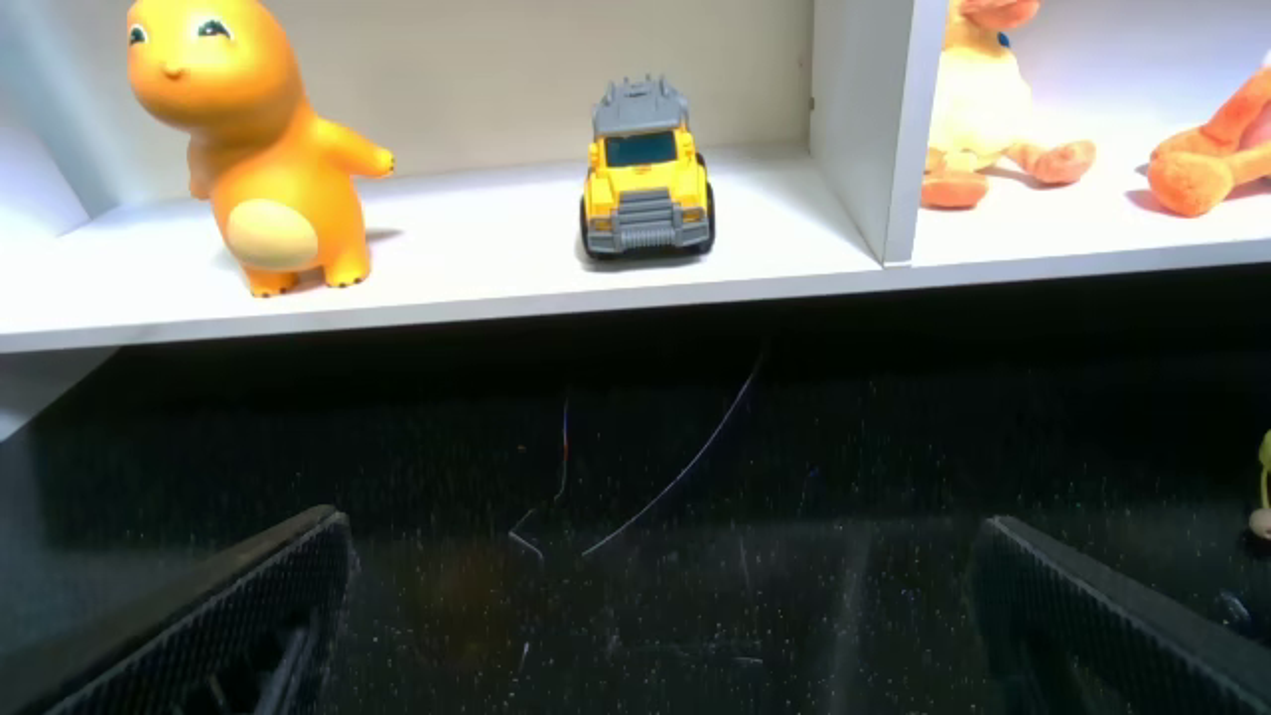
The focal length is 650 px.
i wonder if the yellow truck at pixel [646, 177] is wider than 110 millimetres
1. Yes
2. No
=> 2
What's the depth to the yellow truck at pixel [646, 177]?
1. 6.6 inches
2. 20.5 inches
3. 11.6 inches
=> 3
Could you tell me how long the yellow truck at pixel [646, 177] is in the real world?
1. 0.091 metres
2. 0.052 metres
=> 1
